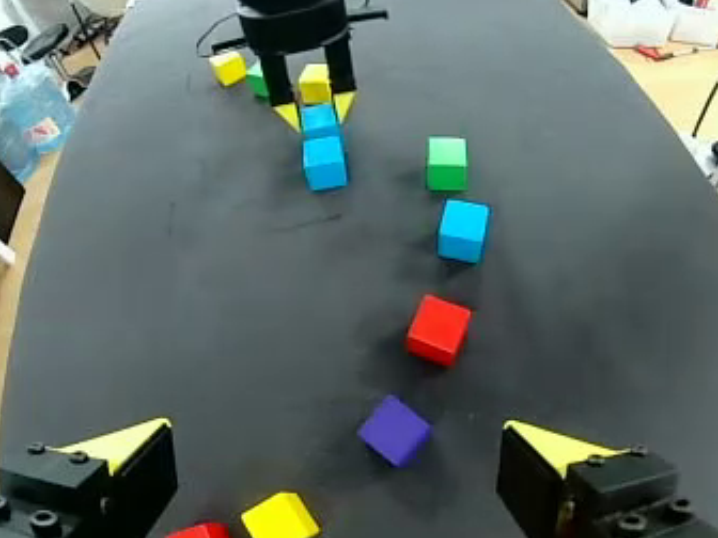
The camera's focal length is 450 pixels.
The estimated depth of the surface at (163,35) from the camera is 586 millimetres.
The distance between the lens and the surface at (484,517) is 230 millimetres.
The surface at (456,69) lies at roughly 433 millimetres from the camera.
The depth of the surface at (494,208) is 338 millimetres.
